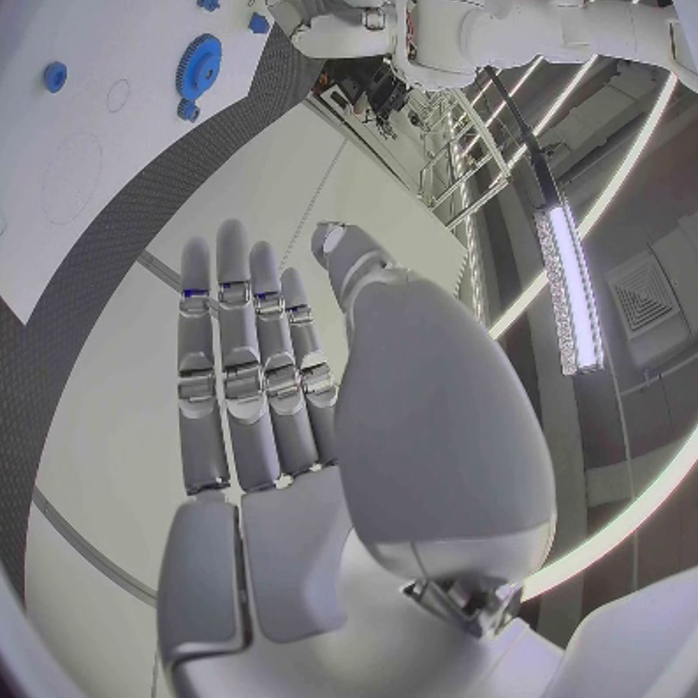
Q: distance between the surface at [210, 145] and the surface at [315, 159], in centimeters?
88.0 cm
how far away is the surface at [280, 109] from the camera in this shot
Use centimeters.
45.0 cm
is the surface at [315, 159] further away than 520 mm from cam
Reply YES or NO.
YES
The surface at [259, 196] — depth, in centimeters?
91.7 cm
